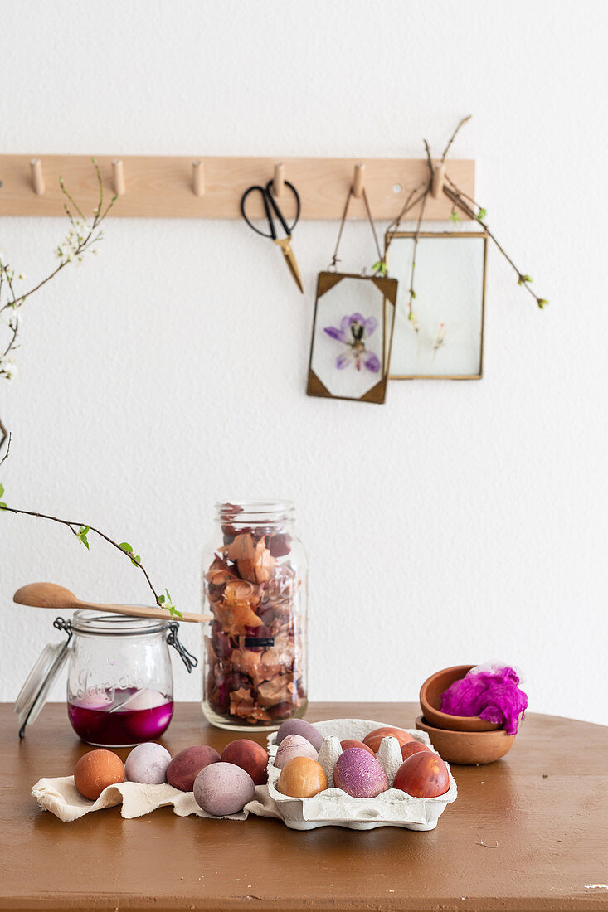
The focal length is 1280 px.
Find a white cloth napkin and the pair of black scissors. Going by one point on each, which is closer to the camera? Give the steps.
White cloth napkin: at (134, 800), depth ≈ 109.7 cm
Pair of black scissors: at (271, 225), depth ≈ 152.8 cm
Compare the depths: 109.7 < 152.8
Closer to the camera: white cloth napkin
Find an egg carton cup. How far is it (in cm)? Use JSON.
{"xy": [347, 804], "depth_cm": 103.7}
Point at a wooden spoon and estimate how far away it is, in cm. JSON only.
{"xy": [73, 603], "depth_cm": 128.6}
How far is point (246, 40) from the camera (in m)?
1.550
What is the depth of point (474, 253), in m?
1.552
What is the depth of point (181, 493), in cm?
156.8
